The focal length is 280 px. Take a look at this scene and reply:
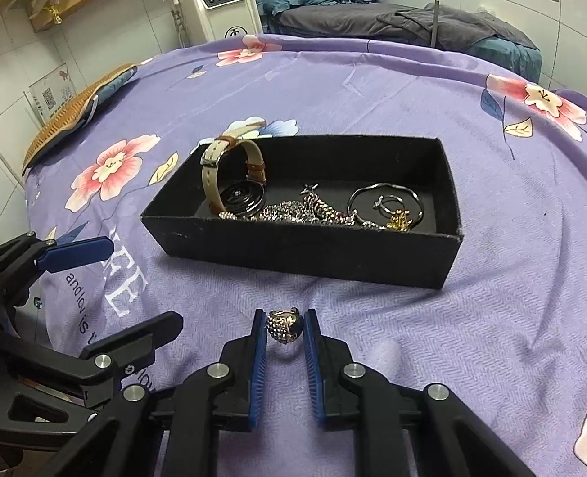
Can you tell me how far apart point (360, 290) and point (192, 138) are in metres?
0.290

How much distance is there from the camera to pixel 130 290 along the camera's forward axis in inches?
7.11

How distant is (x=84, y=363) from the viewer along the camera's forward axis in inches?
3.05

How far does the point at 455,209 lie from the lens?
12.1 centimetres

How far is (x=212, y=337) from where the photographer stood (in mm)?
149

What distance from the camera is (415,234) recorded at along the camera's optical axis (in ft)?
0.374

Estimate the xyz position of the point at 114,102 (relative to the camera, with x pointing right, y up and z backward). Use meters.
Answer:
(-0.456, 0.357, -0.541)

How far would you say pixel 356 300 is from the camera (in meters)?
0.145

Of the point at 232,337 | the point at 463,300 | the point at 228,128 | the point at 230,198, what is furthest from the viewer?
the point at 228,128

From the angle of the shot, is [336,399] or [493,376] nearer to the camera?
[336,399]

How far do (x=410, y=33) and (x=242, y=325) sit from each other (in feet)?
3.059

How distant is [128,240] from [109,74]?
25.62 inches

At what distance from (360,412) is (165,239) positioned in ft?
0.550

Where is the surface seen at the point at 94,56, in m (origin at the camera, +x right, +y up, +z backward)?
(-1.287, 1.220, -1.161)

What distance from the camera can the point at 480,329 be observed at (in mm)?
111

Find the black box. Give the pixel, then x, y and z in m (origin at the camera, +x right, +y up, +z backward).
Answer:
[307, 252], at (0.007, -0.007, -0.146)

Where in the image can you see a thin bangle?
[386,205]

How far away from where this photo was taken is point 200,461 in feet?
0.141

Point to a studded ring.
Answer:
[284, 327]

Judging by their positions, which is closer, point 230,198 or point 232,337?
point 232,337
